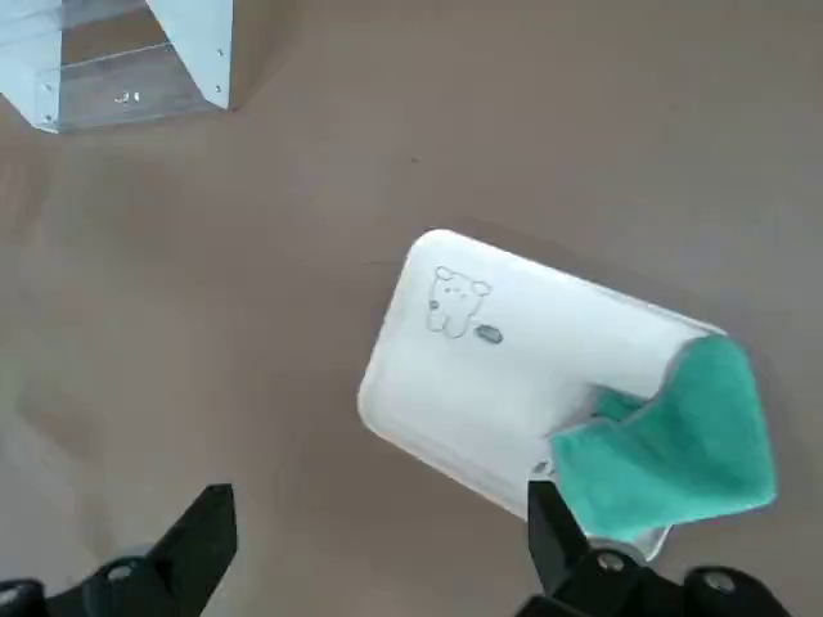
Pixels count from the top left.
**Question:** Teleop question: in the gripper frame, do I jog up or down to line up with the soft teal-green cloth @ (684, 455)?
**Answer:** down

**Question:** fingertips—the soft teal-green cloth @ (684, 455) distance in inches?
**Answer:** 12.7

